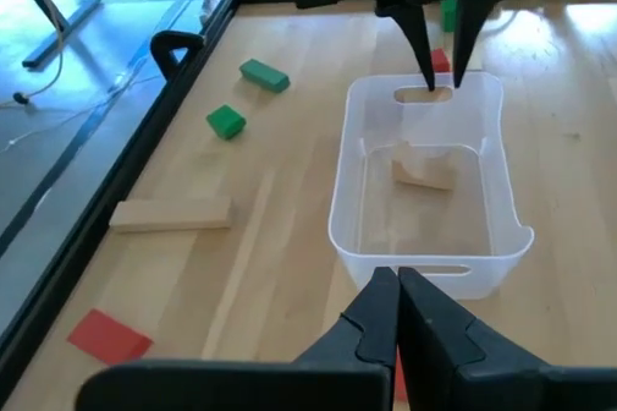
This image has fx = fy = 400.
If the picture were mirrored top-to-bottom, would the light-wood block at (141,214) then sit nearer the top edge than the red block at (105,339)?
no

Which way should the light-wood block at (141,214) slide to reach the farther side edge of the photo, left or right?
right

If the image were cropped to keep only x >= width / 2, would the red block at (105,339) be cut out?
yes

